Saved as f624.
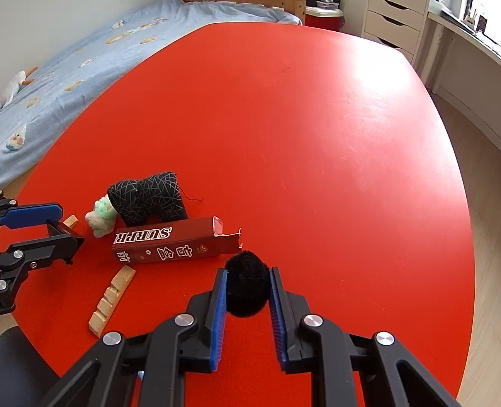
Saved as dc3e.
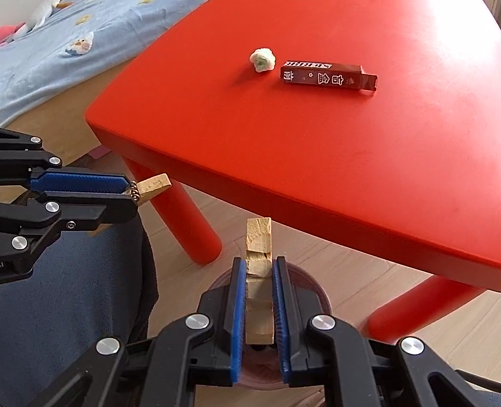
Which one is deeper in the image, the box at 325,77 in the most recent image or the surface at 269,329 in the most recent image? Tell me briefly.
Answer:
My answer is the box at 325,77 in the most recent image.
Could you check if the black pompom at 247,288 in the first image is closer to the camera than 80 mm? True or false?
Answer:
false
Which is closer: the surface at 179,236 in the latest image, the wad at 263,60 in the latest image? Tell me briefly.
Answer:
Closer: the wad at 263,60 in the latest image
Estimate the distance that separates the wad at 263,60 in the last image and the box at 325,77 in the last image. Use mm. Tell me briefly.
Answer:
approx 67 mm
